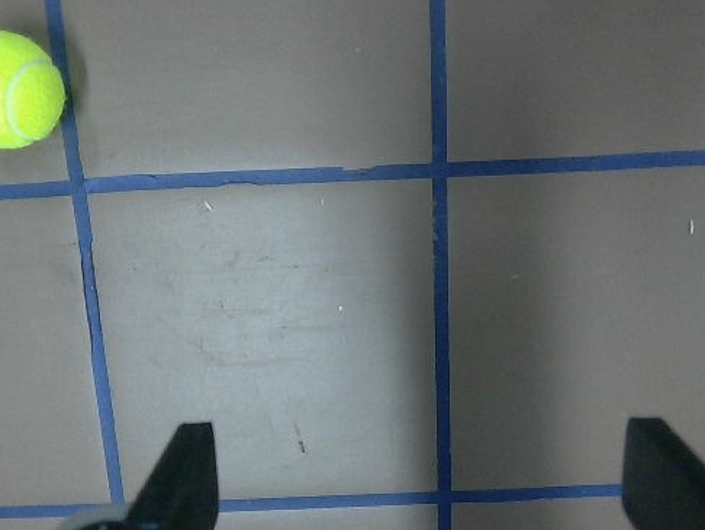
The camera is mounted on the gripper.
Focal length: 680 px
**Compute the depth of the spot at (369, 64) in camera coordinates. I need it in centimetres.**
43.6 centimetres.

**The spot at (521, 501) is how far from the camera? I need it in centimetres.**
50.2 centimetres.

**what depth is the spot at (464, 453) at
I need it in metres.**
0.495 metres.

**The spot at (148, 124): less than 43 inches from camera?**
Yes.

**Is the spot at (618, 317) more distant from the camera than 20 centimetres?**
Yes.

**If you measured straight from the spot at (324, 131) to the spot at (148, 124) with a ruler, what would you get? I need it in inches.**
4.5 inches.

